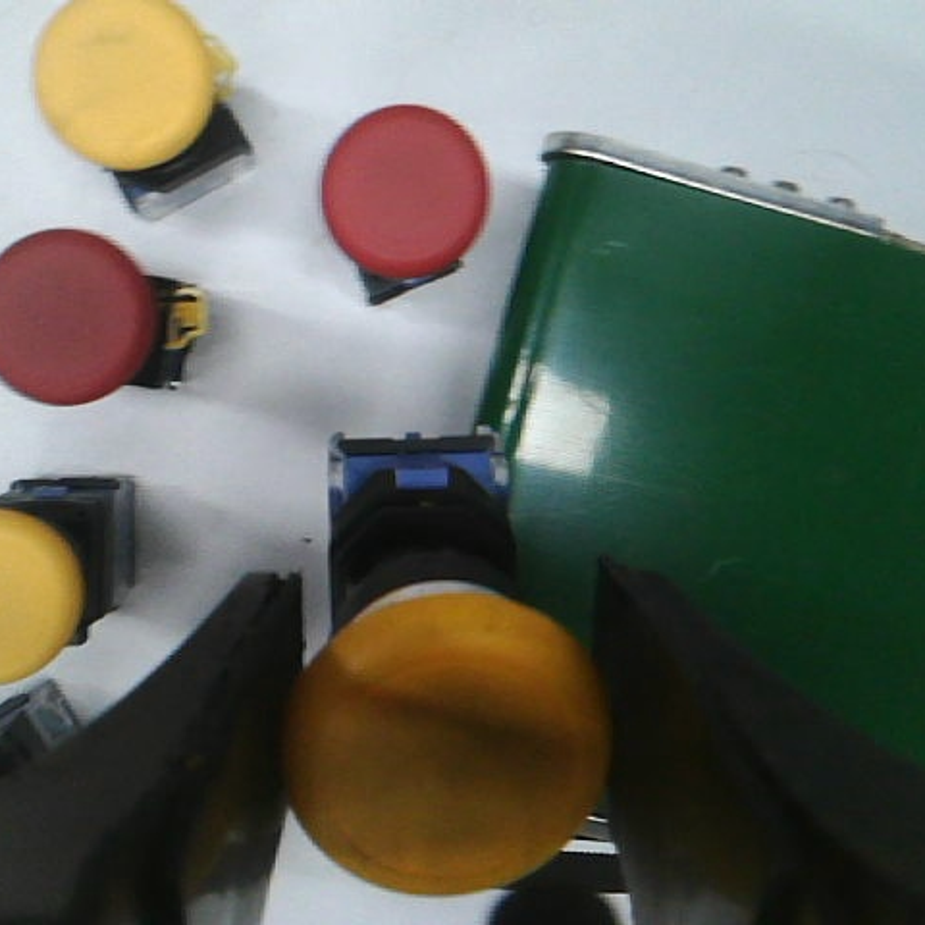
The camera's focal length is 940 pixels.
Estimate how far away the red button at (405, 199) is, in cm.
20.2
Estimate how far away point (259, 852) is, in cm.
10.2
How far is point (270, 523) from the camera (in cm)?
28.6
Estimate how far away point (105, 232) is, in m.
0.277
